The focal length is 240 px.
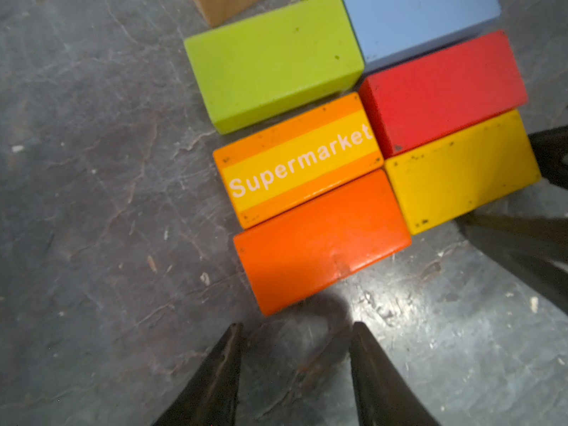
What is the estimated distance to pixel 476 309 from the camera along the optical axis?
0.337ft

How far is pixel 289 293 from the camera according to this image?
0.085 m

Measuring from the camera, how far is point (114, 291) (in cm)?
9.8

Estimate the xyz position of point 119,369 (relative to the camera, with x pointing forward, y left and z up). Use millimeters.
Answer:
(98, 64, -57)

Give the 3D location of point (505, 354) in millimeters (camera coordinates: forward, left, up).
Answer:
(103, -99, -59)

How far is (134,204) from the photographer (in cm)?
9.8

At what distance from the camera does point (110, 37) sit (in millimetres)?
97

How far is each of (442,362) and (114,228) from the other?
14.7 centimetres

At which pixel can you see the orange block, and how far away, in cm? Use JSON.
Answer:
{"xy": [320, 240], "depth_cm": 8.6}

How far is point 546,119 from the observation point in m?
0.105

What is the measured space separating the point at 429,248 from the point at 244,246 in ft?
0.263

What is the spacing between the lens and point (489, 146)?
8.9 centimetres

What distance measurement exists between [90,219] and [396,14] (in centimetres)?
14.1

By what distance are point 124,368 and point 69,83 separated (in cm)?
10.8

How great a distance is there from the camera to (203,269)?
3.90 inches
